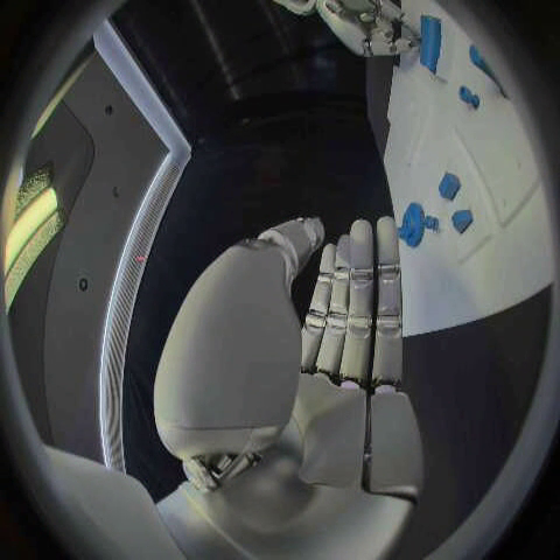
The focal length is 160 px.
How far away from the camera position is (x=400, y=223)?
0.25 m

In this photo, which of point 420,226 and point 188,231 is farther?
point 188,231

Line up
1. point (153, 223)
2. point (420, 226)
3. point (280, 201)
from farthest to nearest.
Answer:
point (153, 223) > point (280, 201) > point (420, 226)

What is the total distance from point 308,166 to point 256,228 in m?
0.43

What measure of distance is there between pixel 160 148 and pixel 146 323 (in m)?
1.32

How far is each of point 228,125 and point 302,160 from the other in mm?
1067

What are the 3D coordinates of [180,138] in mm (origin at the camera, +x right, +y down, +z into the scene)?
(-1104, -1237, 1250)

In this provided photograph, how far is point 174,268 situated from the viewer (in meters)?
0.94

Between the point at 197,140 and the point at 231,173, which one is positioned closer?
the point at 231,173

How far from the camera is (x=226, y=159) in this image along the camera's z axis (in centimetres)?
111.4

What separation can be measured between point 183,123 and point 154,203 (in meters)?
0.84

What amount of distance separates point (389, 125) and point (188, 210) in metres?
1.29

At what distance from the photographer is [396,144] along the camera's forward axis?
0.23m

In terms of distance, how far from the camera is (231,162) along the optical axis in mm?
1075

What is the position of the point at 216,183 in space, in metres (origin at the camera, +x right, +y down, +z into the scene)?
(-0.489, -0.579, 1.051)

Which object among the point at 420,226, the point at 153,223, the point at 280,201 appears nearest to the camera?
the point at 420,226

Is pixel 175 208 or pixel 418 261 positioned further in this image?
pixel 175 208

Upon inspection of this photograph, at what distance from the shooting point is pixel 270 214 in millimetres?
811

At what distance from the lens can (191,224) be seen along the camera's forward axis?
100.4cm

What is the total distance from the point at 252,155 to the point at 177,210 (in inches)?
28.63

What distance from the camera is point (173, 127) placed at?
1.15 m

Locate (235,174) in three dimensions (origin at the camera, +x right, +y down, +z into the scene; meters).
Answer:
(-0.332, -0.605, 1.012)

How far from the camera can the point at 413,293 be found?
0.688 feet
